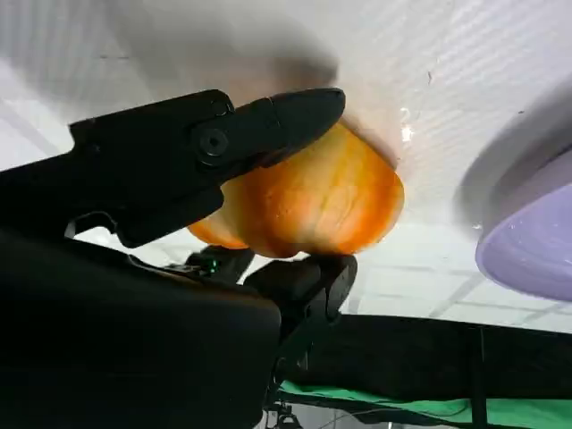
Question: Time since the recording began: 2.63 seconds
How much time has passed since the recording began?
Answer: 2.63 seconds have passed since the recording began.

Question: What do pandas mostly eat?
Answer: Giant pandas mostly eat bamboo.

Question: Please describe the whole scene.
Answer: A black gripper reaches in from the left and has its fingers around a rounded orange and cream object above a shiny white surface. Part of a light purple, round-edged container shows on the right. Along the bottom there is a dark area with a strip of green material.

Question: Compute the depth of pixel (x=368, y=186) in camera coordinates. Answer in cm. A rough figure will do.
Answer: Roughly 13 cm.

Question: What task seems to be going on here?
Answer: The gripper seems to be picking up or putting down a rounded item, possibly to move it to another place.

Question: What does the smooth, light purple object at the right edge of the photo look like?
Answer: It looks like a bowl or similar round dish, only partly in view.

